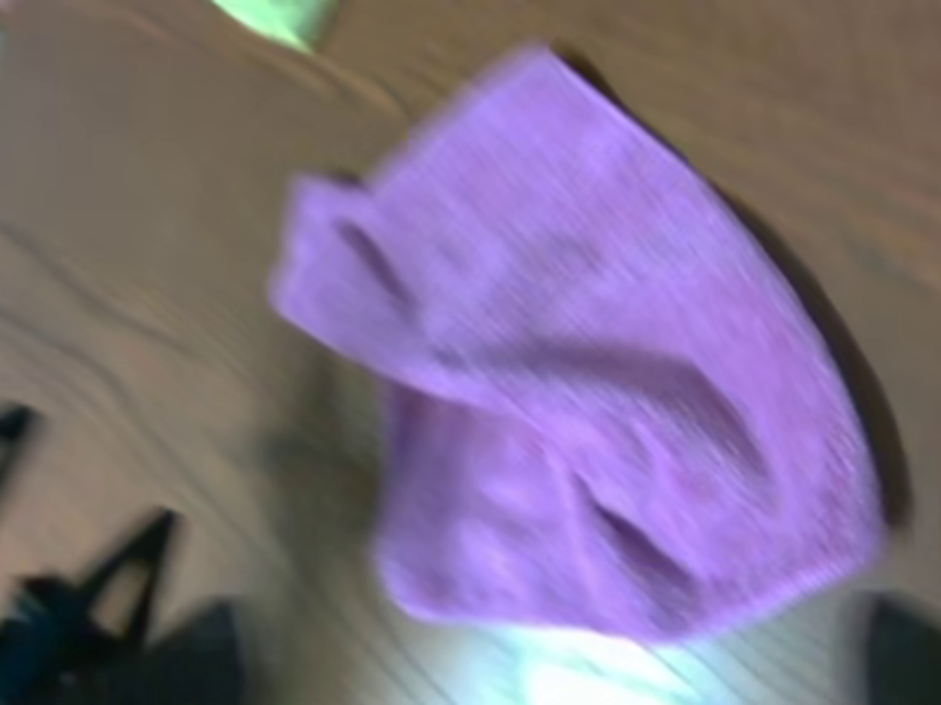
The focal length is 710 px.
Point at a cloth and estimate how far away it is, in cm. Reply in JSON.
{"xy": [632, 483], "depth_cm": 30.4}
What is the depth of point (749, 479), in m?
0.280
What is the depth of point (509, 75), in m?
0.347
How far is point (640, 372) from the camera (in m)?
0.305
